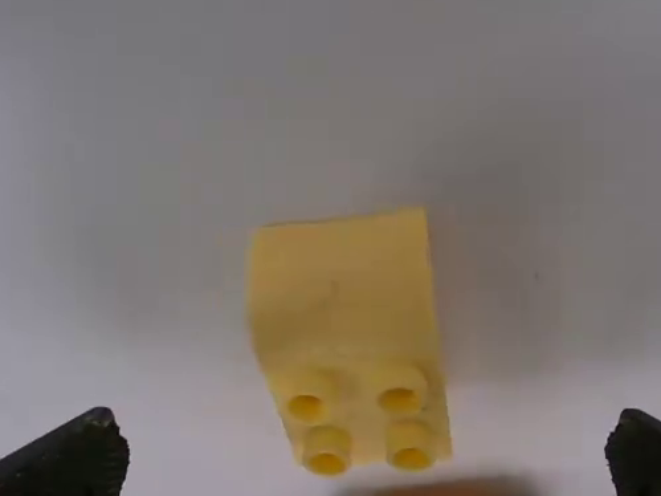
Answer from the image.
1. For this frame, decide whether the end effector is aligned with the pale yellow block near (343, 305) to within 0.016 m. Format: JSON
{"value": false}
